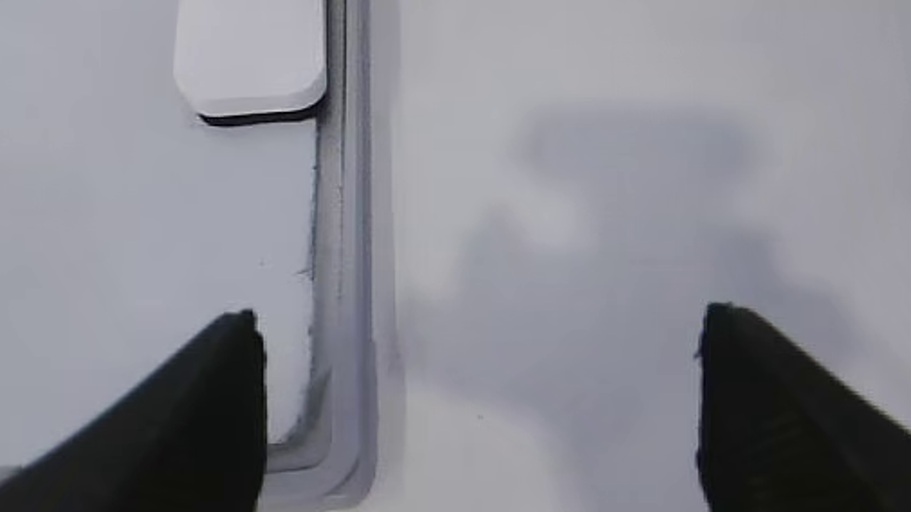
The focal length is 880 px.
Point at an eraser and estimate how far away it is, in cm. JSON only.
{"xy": [255, 8], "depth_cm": 37.7}
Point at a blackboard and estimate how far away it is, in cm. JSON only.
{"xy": [347, 141], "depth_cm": 37.3}
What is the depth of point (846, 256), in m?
0.352
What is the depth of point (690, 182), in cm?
37.3
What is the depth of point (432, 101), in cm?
39.9
